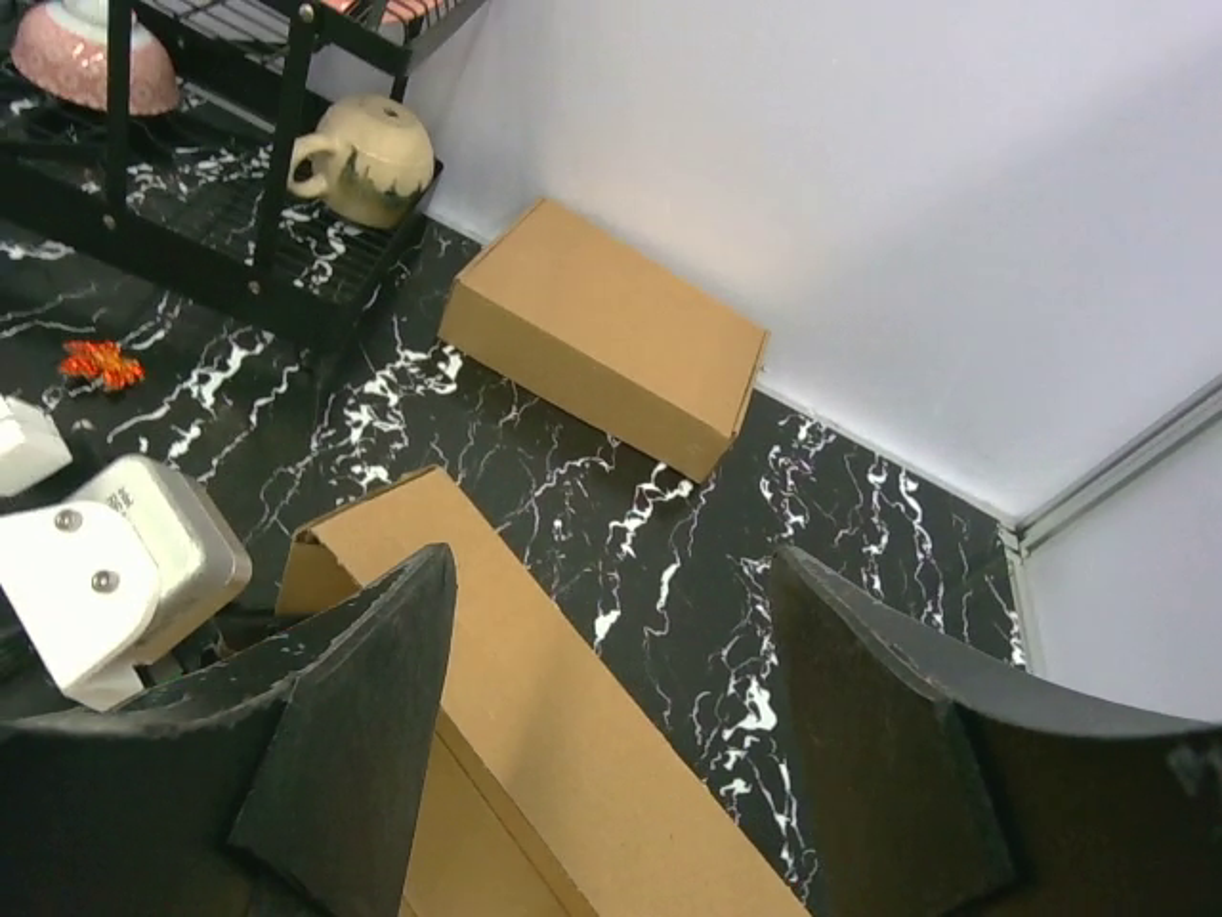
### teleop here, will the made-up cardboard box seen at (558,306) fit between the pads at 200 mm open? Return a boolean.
False

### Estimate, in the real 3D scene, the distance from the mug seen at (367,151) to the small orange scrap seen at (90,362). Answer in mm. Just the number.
274

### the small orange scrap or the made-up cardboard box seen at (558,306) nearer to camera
small orange scrap

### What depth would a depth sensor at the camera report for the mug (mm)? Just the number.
619

